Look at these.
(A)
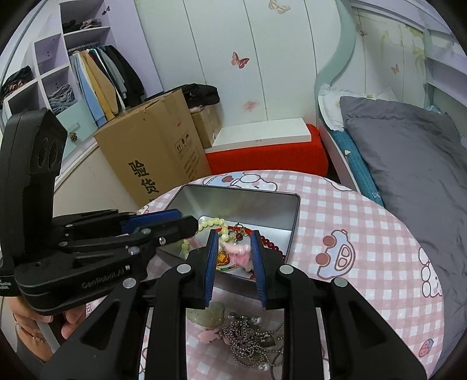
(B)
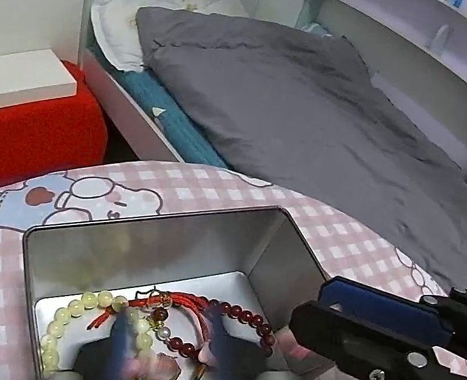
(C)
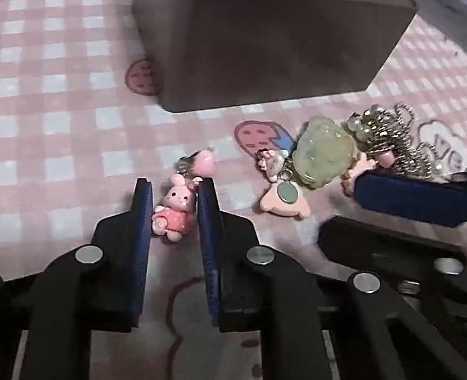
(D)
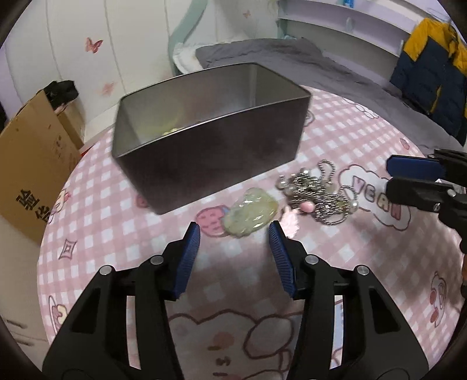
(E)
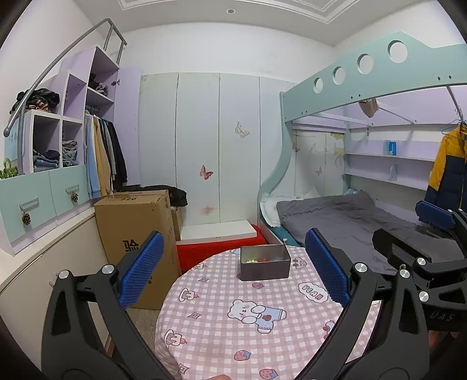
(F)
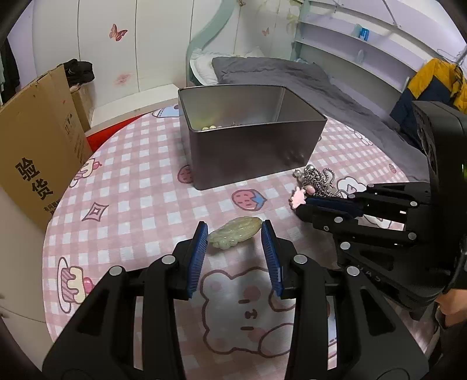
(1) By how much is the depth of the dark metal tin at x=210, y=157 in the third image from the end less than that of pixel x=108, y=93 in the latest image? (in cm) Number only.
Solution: 79.4
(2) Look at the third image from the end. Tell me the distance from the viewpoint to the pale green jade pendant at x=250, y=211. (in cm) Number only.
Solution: 12.7
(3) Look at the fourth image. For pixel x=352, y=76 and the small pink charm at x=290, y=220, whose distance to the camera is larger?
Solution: pixel x=352, y=76
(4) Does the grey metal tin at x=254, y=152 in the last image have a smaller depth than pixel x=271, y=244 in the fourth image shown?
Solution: Nope
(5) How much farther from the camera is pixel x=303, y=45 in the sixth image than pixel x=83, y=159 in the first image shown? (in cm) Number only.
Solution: 72.3
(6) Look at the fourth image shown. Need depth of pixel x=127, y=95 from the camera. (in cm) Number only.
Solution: 13.1
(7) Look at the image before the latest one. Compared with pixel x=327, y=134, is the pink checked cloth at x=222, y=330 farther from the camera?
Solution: Nope
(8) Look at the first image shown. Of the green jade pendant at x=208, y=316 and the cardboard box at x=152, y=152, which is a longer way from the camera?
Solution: cardboard box
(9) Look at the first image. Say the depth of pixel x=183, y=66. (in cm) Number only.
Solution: 104.5
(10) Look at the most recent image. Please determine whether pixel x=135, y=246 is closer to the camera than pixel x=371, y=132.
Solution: Yep
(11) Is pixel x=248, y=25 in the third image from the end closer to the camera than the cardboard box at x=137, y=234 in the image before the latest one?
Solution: Nope
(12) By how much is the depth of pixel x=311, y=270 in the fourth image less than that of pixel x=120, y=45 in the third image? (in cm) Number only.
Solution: 10.2
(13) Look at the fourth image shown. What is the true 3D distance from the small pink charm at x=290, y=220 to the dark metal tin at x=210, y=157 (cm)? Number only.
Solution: 7.2
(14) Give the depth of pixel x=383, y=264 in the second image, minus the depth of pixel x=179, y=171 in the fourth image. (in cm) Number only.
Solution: 20.4
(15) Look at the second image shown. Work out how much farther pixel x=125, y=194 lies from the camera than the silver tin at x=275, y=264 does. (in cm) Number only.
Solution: 4.2
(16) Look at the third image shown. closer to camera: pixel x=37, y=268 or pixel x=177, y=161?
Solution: pixel x=37, y=268
